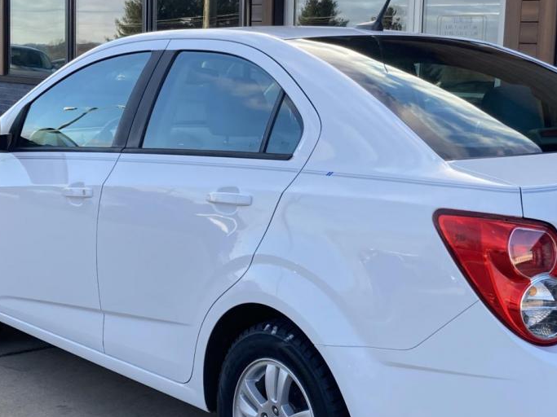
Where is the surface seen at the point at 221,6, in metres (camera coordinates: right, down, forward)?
(-0.55, -1.99, 9.92)

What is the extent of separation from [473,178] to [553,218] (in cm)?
25

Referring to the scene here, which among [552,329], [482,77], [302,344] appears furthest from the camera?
[482,77]

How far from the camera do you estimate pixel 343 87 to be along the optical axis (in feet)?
10.4

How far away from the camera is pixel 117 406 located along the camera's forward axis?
14.6 feet

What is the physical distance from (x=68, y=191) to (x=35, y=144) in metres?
0.51

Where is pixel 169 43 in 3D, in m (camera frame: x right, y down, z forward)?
(-0.42, -0.64, 3.97)

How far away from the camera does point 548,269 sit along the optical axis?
2.56 metres

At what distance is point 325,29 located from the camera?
3.74 meters

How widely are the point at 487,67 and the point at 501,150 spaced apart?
2.64 ft

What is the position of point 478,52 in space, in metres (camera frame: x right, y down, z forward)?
(0.79, -0.62, 3.90)

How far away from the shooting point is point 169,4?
10.6m

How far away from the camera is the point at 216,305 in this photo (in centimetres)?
335

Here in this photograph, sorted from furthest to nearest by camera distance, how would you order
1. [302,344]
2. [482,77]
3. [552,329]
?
[482,77]
[302,344]
[552,329]

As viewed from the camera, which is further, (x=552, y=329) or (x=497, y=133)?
(x=497, y=133)

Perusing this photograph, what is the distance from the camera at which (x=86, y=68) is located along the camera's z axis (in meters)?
4.40

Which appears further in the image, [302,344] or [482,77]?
[482,77]

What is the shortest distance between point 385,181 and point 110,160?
145cm

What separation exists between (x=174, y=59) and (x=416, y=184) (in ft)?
4.80

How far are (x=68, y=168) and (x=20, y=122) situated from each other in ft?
1.99

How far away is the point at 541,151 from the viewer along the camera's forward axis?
306 centimetres

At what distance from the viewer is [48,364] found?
16.4 feet
